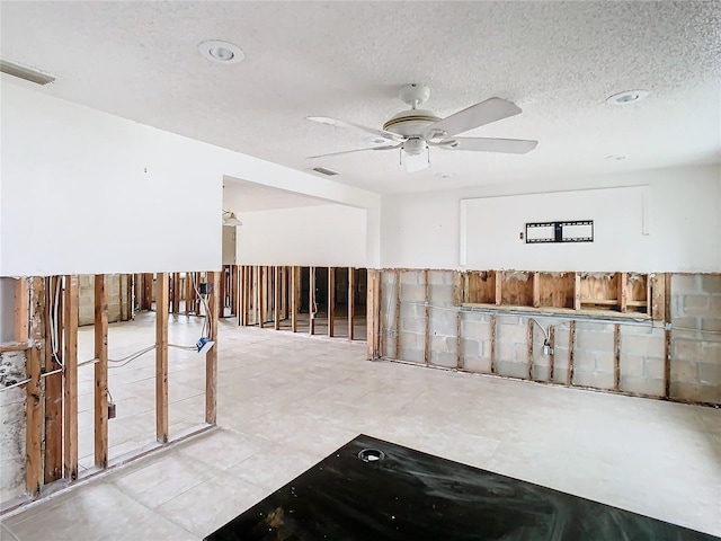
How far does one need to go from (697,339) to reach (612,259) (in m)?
1.18

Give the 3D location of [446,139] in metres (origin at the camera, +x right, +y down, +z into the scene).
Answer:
(0.52, -0.79, 2.43)

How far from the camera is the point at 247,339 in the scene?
25.7ft

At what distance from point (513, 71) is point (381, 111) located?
0.87m

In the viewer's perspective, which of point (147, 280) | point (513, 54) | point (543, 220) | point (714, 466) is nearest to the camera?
point (513, 54)

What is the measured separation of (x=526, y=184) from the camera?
5.15m

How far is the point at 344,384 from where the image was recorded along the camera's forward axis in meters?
5.02

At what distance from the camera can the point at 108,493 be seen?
8.71 ft

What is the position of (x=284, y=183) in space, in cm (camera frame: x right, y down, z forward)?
(-84, -96, 444)

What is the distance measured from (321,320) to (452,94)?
7.99 meters

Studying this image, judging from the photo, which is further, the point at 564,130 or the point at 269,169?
the point at 269,169

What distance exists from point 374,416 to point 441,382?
1447 mm

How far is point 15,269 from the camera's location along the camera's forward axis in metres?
2.45

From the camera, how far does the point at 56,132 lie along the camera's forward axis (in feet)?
8.51

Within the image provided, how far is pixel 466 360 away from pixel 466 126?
4211mm

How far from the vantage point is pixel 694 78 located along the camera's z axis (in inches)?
88.0

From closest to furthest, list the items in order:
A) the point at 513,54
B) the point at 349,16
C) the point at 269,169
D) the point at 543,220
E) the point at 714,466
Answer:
the point at 349,16 < the point at 513,54 < the point at 714,466 < the point at 269,169 < the point at 543,220

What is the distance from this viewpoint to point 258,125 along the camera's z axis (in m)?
3.09

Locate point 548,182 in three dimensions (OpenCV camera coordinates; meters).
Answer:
(2.34, -1.10, 5.00)

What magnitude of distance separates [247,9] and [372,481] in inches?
75.5

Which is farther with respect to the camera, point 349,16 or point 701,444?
point 701,444

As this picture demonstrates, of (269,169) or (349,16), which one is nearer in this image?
(349,16)

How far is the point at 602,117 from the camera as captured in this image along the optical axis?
287 centimetres
